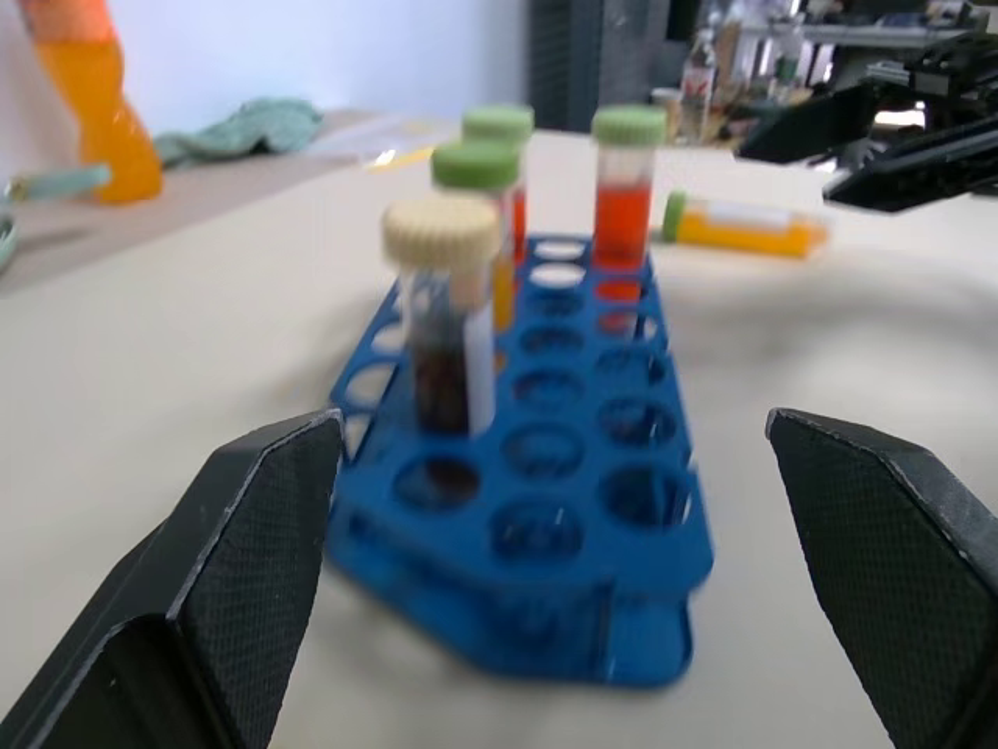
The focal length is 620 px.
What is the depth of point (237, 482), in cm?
7.0
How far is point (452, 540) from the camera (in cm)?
17.0
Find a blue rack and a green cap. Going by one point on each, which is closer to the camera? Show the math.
Blue rack: at (470, 554), depth ≈ 16.6 cm
Green cap: at (632, 124), depth ≈ 27.6 cm
Compare the depths: 16.6 < 27.6
Answer: blue rack
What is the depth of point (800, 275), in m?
0.41
